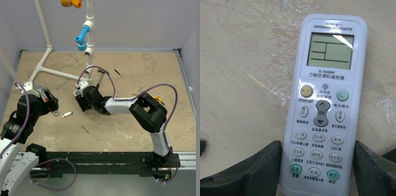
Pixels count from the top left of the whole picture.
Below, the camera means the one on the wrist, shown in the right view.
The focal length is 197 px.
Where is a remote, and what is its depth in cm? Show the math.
Location: (323, 108)
Endpoints: (289, 103), (358, 111)
Apparent size = √((358 - 289)² + (111 - 103)²) = 69 px
Actual size ≈ 4.5 cm
Distance = focal length × actual size / apparent size = 197 × 4.5 / 69 = 12.8 cm
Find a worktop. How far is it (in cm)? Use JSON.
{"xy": [224, 67], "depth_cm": 16.1}
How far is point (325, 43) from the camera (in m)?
0.130
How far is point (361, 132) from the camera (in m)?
0.154
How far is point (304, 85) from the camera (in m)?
0.128
